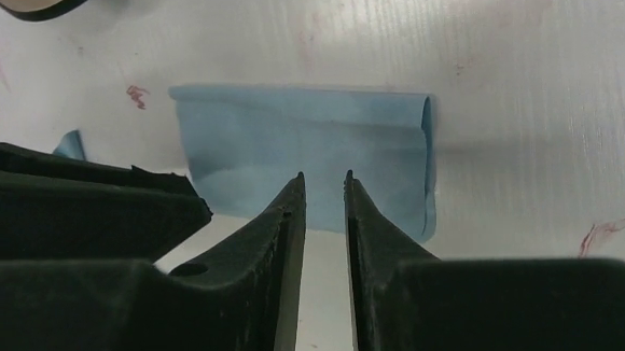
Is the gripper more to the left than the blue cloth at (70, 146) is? No
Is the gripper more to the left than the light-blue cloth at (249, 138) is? No
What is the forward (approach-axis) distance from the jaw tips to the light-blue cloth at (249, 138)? 2.0 in in the pointing direction.
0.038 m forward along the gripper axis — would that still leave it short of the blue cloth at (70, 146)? Yes
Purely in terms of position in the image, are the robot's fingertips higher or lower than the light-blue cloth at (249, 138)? In the image, the robot's fingertips appear lower than the light-blue cloth at (249, 138).
